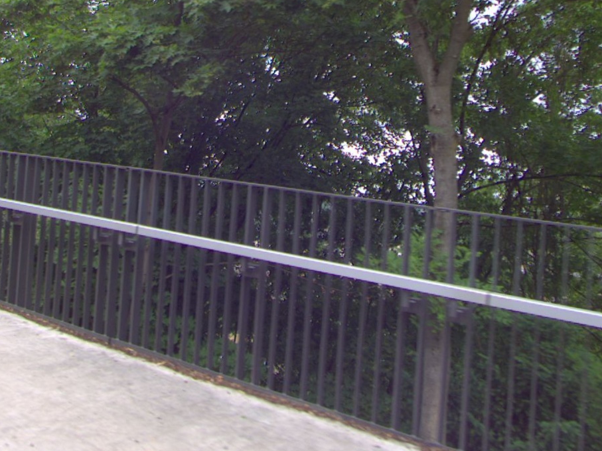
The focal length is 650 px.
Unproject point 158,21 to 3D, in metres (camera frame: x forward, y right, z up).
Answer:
(8.08, -1.83, 2.50)

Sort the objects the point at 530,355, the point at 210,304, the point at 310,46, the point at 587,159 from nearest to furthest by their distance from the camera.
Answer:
the point at 530,355, the point at 310,46, the point at 587,159, the point at 210,304

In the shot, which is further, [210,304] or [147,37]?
[210,304]

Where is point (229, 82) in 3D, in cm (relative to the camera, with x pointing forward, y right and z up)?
(1110, -125, 237)

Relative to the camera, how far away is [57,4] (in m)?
8.17

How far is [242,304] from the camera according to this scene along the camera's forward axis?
12659 mm

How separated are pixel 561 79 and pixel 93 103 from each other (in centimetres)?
902

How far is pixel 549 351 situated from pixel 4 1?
8.13m

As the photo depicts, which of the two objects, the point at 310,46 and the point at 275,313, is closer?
the point at 310,46

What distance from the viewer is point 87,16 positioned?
8.12 metres

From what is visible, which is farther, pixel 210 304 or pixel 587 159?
pixel 210 304

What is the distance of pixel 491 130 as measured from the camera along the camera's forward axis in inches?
425

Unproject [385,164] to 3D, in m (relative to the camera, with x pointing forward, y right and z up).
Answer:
(16.10, 1.99, 1.43)

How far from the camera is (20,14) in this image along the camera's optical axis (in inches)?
356

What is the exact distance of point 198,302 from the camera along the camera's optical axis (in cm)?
1236

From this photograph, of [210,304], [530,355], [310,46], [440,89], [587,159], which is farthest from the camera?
[210,304]

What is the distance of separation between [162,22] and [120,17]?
2.24ft

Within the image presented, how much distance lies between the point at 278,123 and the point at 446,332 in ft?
33.6

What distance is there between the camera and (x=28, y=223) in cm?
547

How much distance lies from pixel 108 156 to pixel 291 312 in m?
5.11

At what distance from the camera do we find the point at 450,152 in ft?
22.7

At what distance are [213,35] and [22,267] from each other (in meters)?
3.39

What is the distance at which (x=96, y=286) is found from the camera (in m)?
8.04
